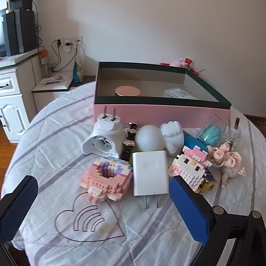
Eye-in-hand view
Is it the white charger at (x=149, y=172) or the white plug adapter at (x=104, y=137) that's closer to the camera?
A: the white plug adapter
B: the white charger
B
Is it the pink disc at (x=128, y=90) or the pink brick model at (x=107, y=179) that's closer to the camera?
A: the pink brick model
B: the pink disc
A
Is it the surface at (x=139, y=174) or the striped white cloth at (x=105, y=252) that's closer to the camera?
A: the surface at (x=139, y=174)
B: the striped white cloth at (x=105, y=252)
B
